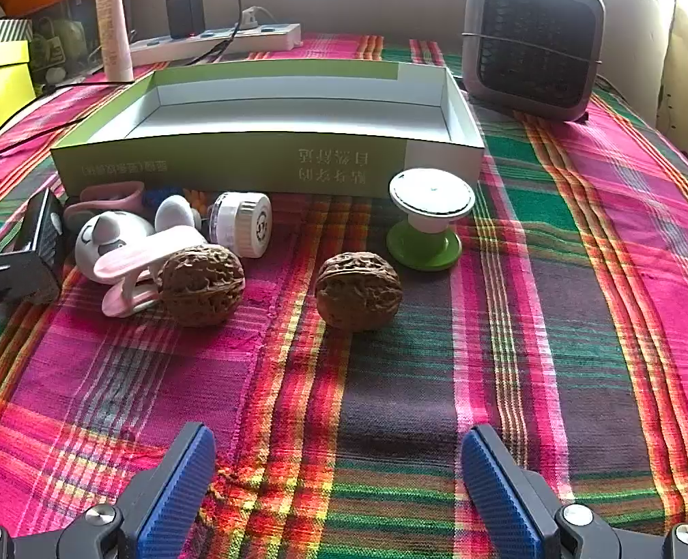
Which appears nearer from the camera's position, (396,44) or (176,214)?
(176,214)

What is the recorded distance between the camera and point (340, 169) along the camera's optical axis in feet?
0.65

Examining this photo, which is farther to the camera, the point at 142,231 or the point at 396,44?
the point at 396,44

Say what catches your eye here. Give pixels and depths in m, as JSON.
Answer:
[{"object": "green-and-white spool", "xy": [431, 213], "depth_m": 0.151}, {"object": "grey fan heater", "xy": [533, 42], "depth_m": 0.275}, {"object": "power strip", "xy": [216, 39], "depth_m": 0.451}, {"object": "white jar", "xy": [243, 223], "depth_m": 0.160}, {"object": "empty green-and-white box", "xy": [236, 165], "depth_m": 0.201}, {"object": "cream tube", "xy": [115, 25], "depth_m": 0.356}]

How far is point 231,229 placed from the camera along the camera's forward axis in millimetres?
161

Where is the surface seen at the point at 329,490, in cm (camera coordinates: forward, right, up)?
(10.7, -0.4, -5.9)

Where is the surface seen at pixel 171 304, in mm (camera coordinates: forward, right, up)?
(135, -59, -8)

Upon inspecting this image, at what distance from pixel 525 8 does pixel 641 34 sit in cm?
47.7

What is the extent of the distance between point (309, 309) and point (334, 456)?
2.31 inches

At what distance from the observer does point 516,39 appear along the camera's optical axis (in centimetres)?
27.9

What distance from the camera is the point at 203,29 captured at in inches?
19.23

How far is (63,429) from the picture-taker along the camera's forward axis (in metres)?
0.11

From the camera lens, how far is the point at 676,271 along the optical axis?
0.18 meters

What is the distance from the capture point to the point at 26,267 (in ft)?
0.44

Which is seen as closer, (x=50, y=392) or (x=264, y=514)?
(x=264, y=514)

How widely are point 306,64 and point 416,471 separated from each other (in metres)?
0.29

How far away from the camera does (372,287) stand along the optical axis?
0.14 metres

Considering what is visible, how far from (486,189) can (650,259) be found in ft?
0.34
